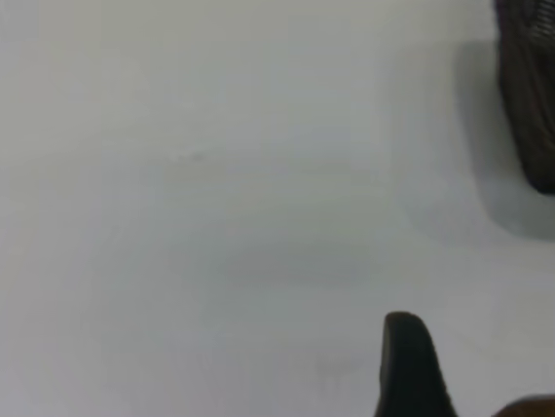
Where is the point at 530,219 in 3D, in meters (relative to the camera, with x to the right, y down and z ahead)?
(0.199, 0.009, 0.469)

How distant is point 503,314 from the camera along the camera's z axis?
17.06 inches

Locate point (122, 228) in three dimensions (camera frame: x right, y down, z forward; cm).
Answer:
(-12.3, 1.6, 48.0)

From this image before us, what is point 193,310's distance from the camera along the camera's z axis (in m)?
0.445

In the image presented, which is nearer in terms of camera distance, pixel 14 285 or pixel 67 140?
pixel 14 285

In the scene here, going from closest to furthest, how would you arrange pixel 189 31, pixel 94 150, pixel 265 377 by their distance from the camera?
pixel 265 377, pixel 94 150, pixel 189 31

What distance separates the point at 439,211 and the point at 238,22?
0.267 meters

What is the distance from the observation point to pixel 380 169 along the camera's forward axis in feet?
1.628

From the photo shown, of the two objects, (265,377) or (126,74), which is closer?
(265,377)

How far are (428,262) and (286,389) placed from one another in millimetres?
144

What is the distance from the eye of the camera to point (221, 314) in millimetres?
442

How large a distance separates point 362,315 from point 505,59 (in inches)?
8.47

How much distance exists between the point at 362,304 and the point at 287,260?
0.218 ft

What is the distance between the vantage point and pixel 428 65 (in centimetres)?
54.6

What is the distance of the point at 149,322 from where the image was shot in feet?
1.451

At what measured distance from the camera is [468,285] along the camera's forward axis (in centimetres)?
44.4

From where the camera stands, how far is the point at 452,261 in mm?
454

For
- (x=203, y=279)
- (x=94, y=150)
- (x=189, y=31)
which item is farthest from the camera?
(x=189, y=31)

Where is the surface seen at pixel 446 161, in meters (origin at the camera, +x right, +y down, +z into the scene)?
(0.141, -0.040, 0.497)

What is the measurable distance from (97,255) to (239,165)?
0.440 ft

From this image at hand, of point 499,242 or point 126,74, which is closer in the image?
point 499,242

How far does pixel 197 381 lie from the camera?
16.54 inches

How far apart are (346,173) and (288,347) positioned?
0.504 feet
